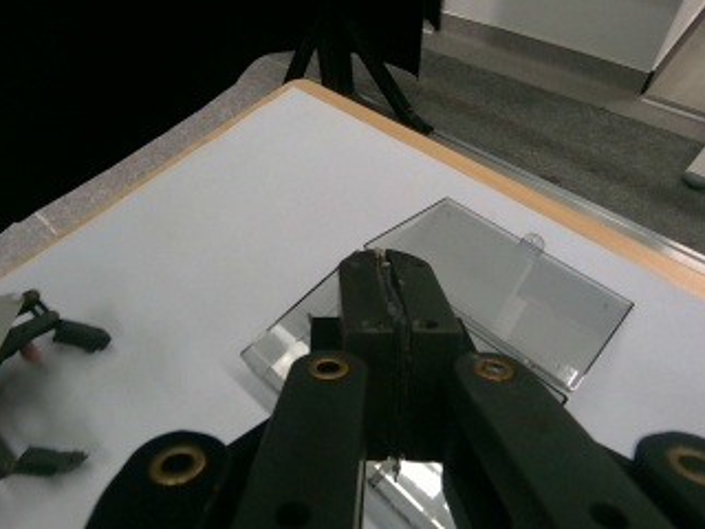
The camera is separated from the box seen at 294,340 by 368 millimetres.
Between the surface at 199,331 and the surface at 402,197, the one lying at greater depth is the surface at 402,197.
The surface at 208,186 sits 506 millimetres from the camera.
